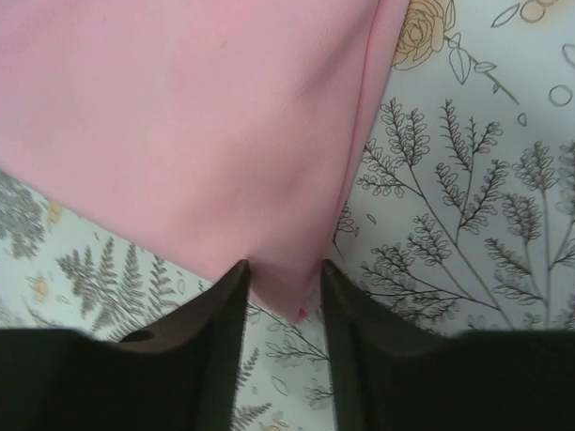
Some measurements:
Check the photo: how much farther is the surface at (174, 288) than the surface at (560, 100)? No need to be exact. Reply in plain English.
By about 0.08 meters.
Camera distance of the surface at (45, 392)? No need to be exact. Reply in plain English.
It's 0.03 meters away.
Find the depth of the surface at (111, 89). No need to be exact. Reply in plain English.
Looks like 0.17 meters.
